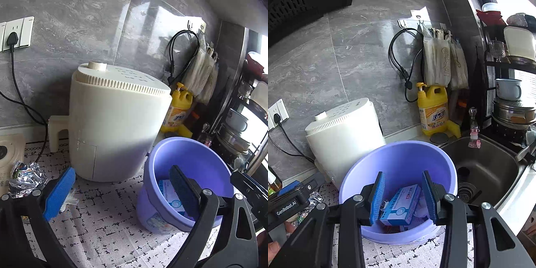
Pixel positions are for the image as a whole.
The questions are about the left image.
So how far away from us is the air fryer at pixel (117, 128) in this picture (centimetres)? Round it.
21 cm
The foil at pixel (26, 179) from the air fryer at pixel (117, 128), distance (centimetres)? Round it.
23 cm
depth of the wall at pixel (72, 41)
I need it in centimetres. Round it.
24 cm
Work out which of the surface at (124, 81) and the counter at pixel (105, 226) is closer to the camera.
the surface at (124, 81)
